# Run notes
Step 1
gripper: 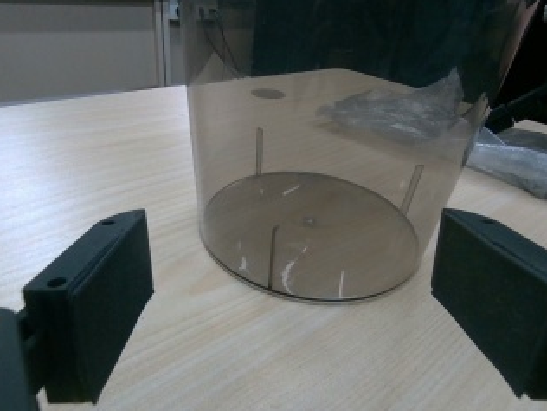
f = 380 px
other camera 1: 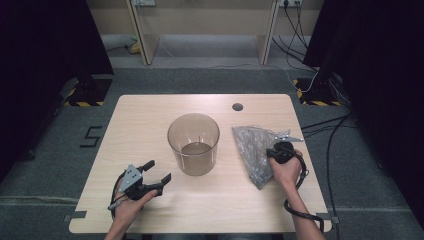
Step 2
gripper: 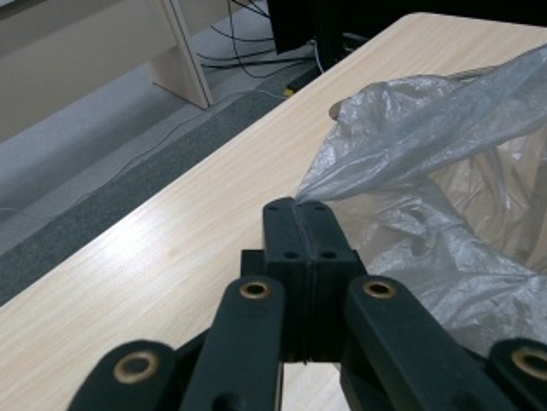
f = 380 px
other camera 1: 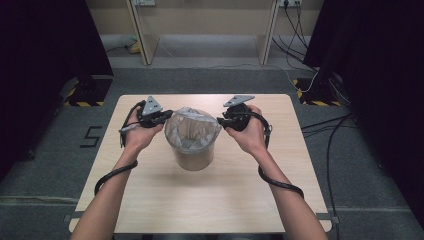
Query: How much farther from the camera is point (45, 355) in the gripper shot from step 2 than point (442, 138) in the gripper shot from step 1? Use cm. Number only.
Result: 14.0
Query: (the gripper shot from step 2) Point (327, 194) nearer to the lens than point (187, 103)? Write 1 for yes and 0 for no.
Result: 1
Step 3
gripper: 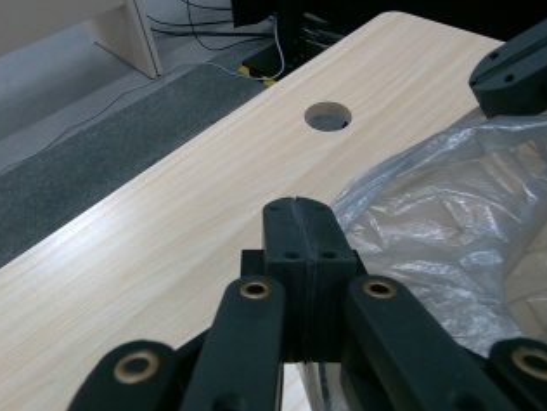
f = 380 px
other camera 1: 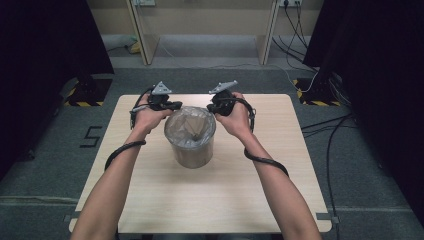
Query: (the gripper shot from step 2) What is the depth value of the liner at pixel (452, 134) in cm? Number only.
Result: 14.8
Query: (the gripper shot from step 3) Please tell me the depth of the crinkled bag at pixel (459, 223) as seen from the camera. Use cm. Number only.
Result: 14.2
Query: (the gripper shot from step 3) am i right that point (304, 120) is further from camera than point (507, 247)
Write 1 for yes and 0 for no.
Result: 1
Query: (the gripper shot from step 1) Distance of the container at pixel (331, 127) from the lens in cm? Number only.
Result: 14.6
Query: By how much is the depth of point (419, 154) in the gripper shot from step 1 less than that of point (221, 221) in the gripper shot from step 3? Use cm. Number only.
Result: 16.4
